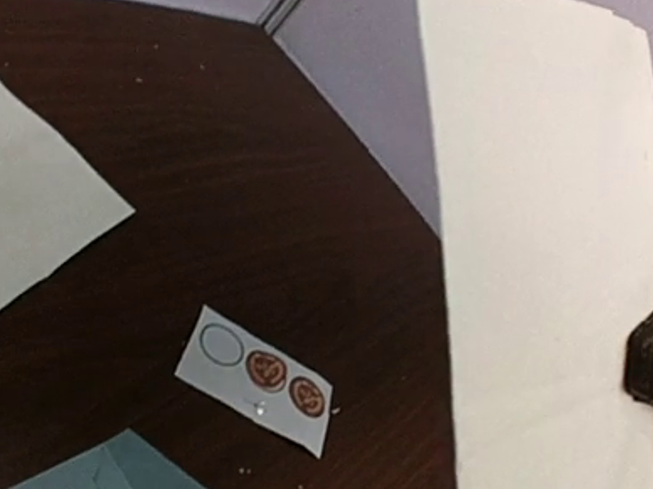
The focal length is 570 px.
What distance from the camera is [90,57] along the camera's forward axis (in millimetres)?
491

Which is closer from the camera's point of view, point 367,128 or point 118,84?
point 118,84

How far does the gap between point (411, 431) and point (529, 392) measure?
354mm

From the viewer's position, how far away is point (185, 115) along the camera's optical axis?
1.736 ft

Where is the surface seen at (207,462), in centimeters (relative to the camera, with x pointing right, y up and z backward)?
(-6.9, -12.5, -30.4)

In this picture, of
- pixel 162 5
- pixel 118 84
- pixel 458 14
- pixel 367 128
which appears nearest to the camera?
pixel 458 14

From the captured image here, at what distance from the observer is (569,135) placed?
111 millimetres

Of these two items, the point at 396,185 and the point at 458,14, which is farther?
the point at 396,185

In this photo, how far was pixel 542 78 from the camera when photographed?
0.105m

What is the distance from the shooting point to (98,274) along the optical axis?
1.118ft

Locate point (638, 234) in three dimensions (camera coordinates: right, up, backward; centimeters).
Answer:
(7.8, 0.5, -12.8)

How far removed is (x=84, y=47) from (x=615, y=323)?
0.521 m

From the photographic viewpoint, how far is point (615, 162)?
0.121m

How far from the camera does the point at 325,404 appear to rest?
1.297 ft

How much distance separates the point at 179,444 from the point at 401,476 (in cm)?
18.4

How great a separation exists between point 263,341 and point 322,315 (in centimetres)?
7.7

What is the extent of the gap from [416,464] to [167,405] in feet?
0.694

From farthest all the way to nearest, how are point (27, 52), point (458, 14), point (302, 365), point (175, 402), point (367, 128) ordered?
point (367, 128) → point (27, 52) → point (302, 365) → point (175, 402) → point (458, 14)

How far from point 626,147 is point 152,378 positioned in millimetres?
282

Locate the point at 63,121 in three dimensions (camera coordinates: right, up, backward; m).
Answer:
(-0.207, 0.102, -0.412)

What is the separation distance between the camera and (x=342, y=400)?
1.352ft

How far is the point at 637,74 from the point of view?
125 millimetres
